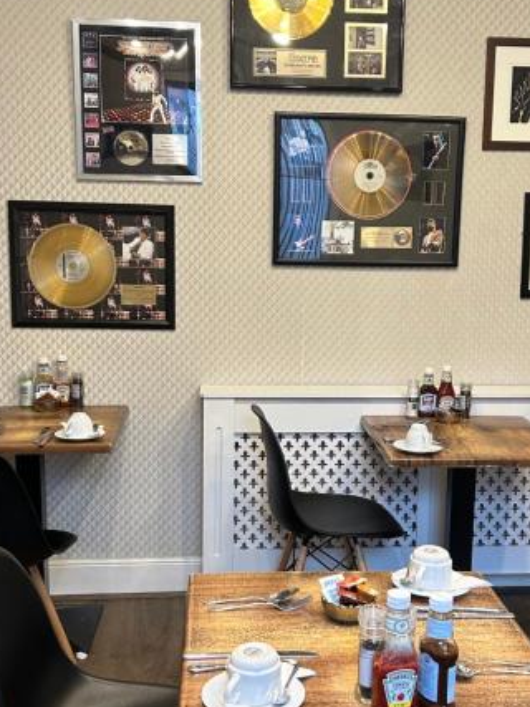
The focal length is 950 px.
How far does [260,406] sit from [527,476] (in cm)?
114

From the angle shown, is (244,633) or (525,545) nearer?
(244,633)

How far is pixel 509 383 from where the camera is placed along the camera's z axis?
396 cm

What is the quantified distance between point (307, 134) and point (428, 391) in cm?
112

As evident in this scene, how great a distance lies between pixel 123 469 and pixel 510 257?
1.82m

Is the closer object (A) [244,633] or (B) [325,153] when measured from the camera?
(A) [244,633]

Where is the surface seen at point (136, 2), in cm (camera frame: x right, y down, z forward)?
(-49, -134, 369)

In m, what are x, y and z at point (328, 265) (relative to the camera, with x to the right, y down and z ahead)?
(0.26, -0.35, 3.86)

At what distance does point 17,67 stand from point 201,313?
1167mm

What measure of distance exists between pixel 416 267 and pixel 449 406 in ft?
1.94

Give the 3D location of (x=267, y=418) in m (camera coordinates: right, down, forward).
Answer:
(0.01, 0.25, 3.75)

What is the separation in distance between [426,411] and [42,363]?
1514 millimetres

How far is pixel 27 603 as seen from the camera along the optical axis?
78.2 inches

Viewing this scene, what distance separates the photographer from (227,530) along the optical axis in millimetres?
3790

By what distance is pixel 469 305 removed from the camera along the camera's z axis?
3913 mm

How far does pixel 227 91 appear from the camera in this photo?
374cm

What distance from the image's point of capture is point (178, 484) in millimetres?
3947

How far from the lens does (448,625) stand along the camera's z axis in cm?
159

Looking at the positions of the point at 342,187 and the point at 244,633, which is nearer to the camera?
the point at 244,633

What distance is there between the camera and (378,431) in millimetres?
3505

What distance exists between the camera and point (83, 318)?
382 cm
